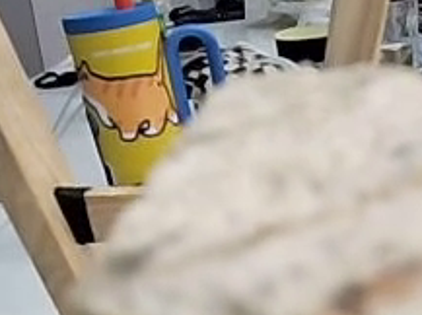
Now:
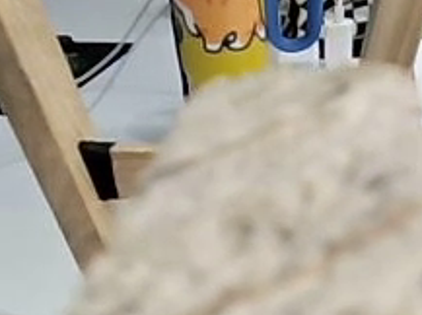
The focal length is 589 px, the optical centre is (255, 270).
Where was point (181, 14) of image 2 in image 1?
[95, 110]
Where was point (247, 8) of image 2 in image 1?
[157, 98]
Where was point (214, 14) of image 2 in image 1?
[126, 106]
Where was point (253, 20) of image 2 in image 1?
[164, 108]
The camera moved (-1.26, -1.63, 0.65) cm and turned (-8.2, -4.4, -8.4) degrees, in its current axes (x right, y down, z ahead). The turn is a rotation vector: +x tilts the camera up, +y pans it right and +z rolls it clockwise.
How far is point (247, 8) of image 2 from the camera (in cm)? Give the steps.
Same point in image 1: (157, 98)
Lens distortion: small
Corrected for the turn = (157, 98) rotated by (8.2, 4.4, 8.4) degrees = (232, -6)
Parallax in x = 232 - 247 = -15 px
Pixels from centre = 232 - 255 = -23 px
Depth = (focal length * move right - pixels from centre * move ahead) / parallax = (589 * (-1.26) - (-23) * 0.65) / (-15) = (-742.14 - (-14.95)) / (-15) = -727.19 / (-15) = 48.5 cm
